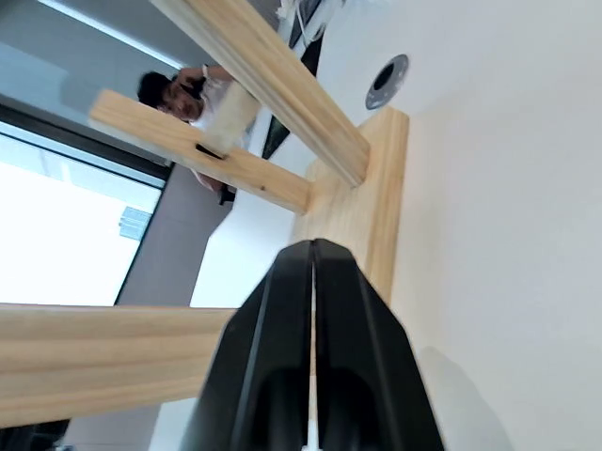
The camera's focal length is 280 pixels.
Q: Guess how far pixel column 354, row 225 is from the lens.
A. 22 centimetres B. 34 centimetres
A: A. 22 centimetres
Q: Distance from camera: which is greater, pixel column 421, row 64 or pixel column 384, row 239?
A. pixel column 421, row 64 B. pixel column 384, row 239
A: A. pixel column 421, row 64
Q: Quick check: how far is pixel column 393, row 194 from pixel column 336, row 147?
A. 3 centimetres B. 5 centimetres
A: B. 5 centimetres
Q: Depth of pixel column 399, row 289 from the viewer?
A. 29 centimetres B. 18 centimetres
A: B. 18 centimetres
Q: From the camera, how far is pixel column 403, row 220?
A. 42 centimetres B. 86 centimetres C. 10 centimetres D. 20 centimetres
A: D. 20 centimetres
